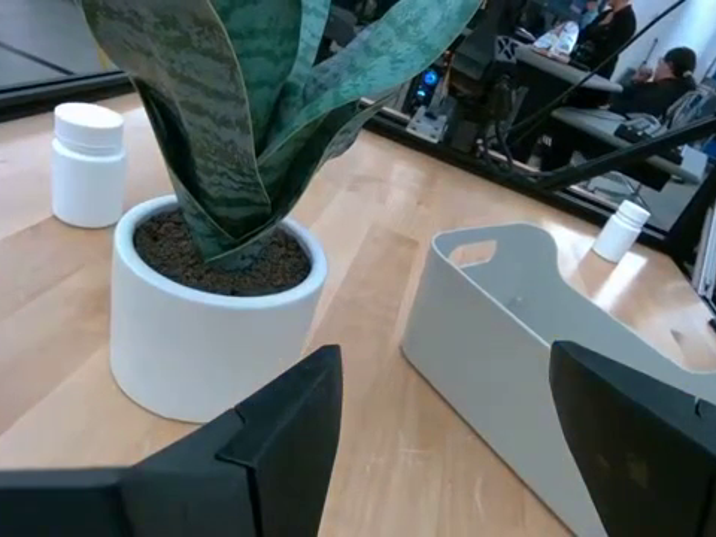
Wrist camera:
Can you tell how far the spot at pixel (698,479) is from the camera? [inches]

2.2 inches

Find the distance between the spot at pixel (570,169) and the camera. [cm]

71.5 centimetres

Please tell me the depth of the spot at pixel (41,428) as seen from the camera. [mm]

217 millimetres

